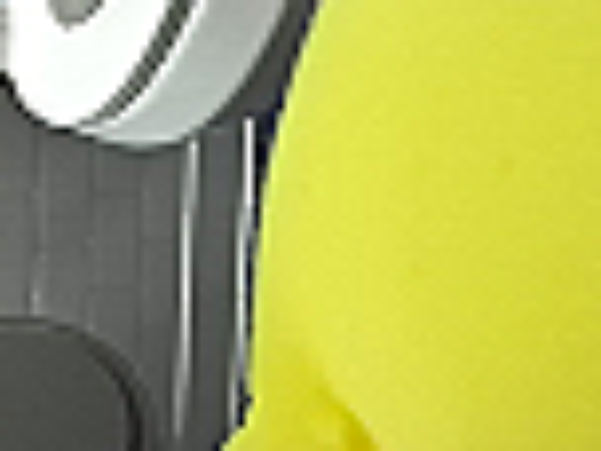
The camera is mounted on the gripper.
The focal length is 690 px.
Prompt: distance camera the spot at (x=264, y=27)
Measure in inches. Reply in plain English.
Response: From the viewpoint of this photo, the spot at (x=264, y=27) is 18.6 in away.

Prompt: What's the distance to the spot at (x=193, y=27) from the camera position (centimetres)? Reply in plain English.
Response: The spot at (x=193, y=27) lies at roughly 46.8 cm from the camera.

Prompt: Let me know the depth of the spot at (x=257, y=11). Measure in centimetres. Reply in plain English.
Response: The range from the camera to the spot at (x=257, y=11) is 46.5 cm.

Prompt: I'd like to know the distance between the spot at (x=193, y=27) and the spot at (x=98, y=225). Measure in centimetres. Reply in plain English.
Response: A string stretched from the spot at (x=193, y=27) to the spot at (x=98, y=225) would measure 71.4 cm.

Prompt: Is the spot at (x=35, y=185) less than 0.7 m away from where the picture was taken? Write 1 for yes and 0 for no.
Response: 0

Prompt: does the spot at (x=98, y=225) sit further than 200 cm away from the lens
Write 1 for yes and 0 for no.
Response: 0

